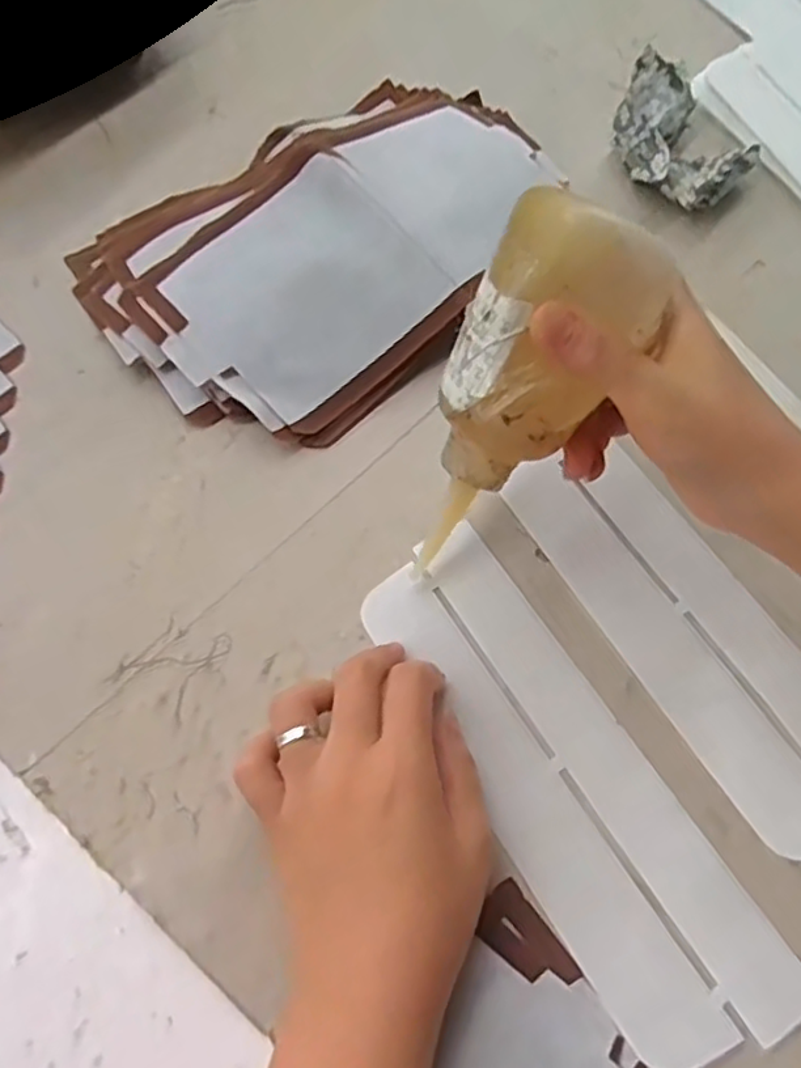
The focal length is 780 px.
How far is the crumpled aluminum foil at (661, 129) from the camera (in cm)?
48.6
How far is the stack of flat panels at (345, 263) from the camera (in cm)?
43.9
